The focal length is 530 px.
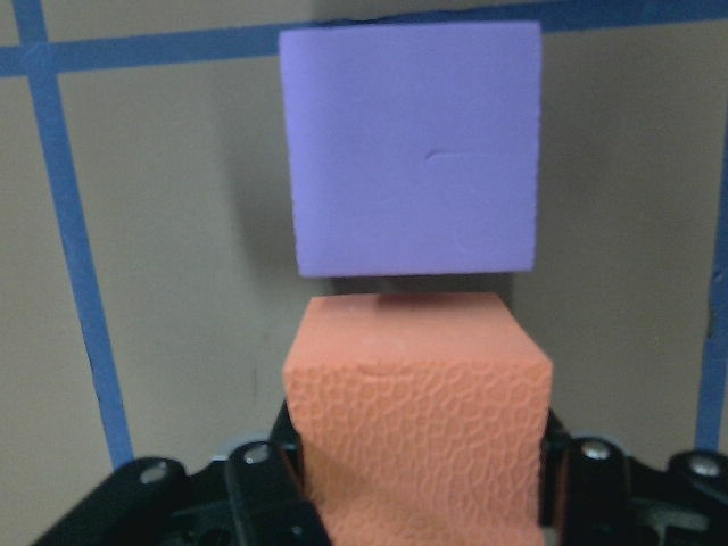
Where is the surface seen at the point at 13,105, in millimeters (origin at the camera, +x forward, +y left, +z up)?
(183, 123, 59)

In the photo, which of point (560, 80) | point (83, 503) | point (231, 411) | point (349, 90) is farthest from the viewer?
point (231, 411)

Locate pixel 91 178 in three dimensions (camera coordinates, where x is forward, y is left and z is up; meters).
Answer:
(0.186, 0.097, 0.034)

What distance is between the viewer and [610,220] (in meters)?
0.184

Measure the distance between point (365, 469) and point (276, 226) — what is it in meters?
0.096

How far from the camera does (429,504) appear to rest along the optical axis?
0.125 m

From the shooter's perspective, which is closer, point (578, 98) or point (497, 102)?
point (497, 102)

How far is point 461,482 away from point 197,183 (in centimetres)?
13.1

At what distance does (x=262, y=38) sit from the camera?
17.8cm

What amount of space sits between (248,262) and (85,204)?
0.061 meters

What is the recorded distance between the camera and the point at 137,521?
9.6cm

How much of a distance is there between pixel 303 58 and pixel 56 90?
0.114 m

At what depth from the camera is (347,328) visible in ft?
0.449

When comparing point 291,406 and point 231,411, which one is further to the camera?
point 231,411

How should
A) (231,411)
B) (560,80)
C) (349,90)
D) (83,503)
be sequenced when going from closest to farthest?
(83,503) → (349,90) → (560,80) → (231,411)

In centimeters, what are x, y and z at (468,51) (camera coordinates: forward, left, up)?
(11.7, -2.2, 4.9)

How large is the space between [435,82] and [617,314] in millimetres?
117

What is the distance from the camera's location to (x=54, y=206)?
0.621 feet

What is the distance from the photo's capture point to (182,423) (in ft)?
0.662

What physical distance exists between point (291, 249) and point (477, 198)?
0.086m

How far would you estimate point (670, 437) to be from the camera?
0.652ft

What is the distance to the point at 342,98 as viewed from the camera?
4.69 inches

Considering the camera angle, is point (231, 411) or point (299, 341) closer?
point (299, 341)
